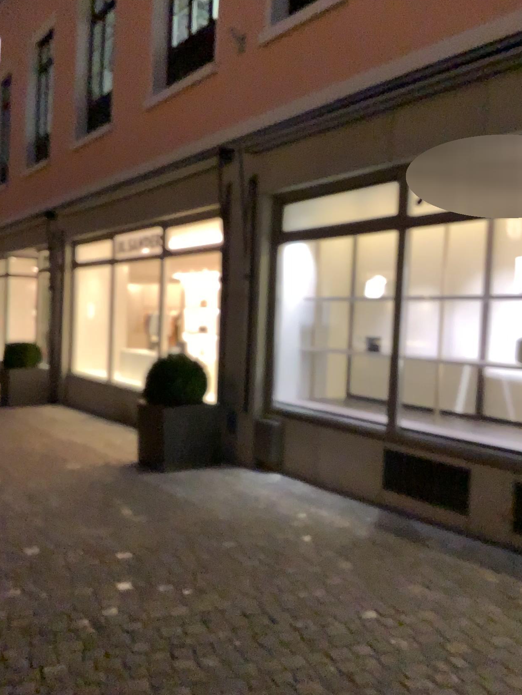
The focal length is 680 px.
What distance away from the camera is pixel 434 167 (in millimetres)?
4612

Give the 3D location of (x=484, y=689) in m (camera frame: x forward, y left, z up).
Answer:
(2.49, -0.82, -1.26)

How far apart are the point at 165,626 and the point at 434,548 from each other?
179cm

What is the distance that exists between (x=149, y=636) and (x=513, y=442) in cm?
259

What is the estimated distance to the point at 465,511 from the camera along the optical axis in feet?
14.4

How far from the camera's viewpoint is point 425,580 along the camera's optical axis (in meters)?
3.52

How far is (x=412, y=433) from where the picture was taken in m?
4.77

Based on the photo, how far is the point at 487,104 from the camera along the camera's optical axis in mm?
4144

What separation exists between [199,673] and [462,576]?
1634 millimetres

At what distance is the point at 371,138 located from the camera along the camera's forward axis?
495cm

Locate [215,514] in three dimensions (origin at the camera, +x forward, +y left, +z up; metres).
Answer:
(4.59, 0.31, -1.13)

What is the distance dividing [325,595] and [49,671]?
1.34 meters

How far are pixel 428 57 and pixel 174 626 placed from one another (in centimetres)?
372

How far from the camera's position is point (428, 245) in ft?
16.3

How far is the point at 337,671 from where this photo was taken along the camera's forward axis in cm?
261

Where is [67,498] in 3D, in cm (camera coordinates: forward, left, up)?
(493, 141, -110)

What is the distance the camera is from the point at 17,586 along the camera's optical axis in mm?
3399

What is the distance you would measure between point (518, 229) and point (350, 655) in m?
3.02
